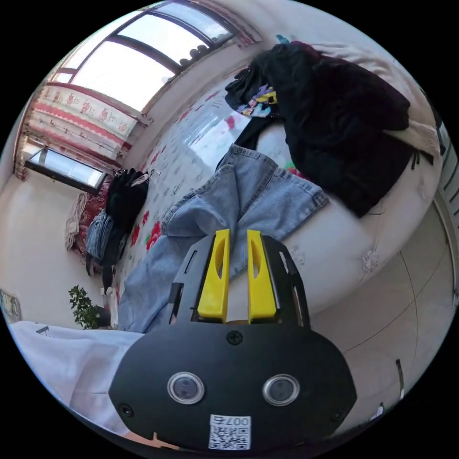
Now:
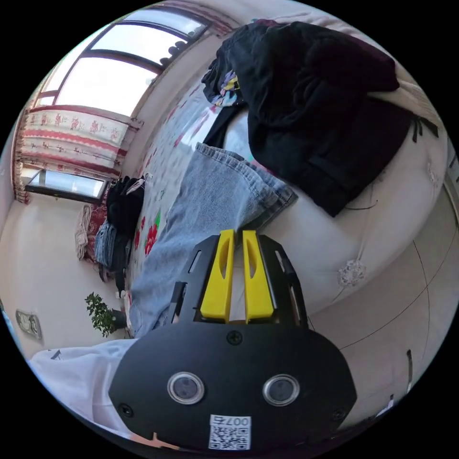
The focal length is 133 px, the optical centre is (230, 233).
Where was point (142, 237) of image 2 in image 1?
[143, 232]
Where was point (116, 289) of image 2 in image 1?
[102, 285]
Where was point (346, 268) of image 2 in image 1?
[367, 257]
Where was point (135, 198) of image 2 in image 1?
[139, 191]
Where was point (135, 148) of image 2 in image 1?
[141, 144]
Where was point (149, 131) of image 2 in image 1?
[157, 129]
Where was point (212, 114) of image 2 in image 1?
[237, 122]
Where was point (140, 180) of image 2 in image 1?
[145, 175]
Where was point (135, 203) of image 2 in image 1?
[138, 197]
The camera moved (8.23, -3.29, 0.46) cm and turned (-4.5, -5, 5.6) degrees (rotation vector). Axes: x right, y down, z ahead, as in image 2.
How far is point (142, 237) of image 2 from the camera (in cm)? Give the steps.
In image 1: (143, 232)
Lens distortion: too large to triangulate
Estimated depth ≈ 62.6 cm
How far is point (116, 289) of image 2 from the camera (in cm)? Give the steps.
In image 1: (102, 285)
Lens distortion: too large to triangulate
Estimated depth ≈ 127.6 cm
